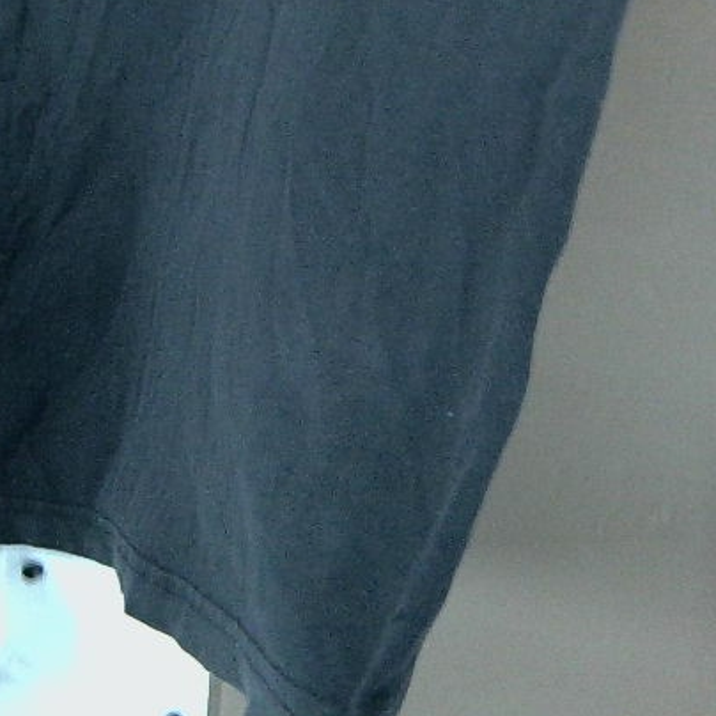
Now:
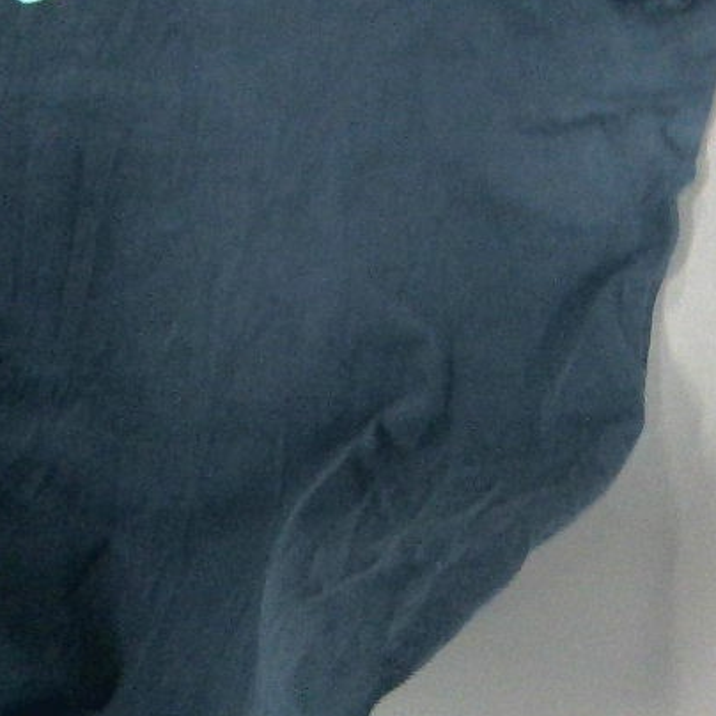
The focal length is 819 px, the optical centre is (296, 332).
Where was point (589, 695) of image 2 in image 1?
out of view
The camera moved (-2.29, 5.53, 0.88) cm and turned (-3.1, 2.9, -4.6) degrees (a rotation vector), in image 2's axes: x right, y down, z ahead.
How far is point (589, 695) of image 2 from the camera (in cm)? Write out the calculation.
Match in image 1: out of view, so can't triangulate
Estimated depth: about 33.8 cm
